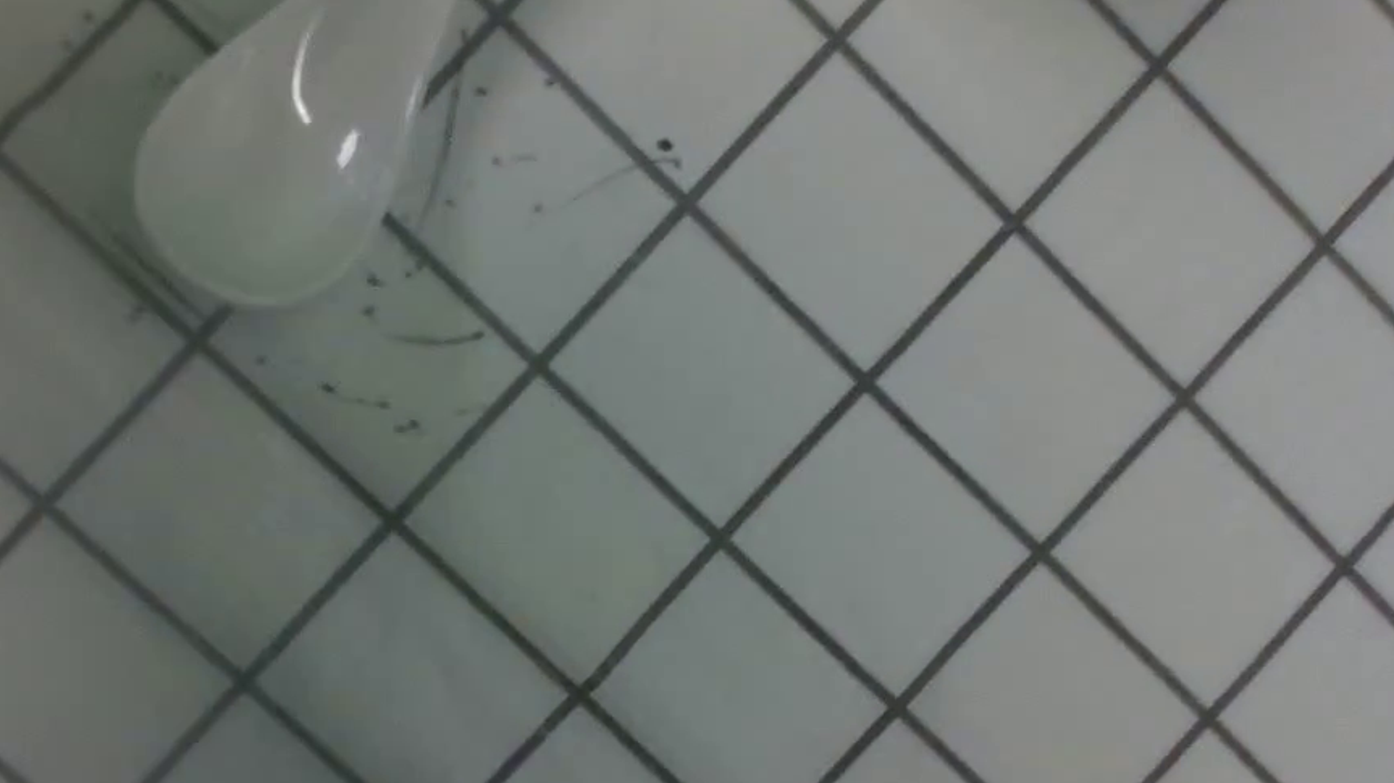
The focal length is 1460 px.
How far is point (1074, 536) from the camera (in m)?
0.28
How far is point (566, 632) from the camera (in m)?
0.27
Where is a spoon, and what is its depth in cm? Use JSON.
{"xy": [275, 139], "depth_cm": 24.7}
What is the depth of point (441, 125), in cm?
26.5
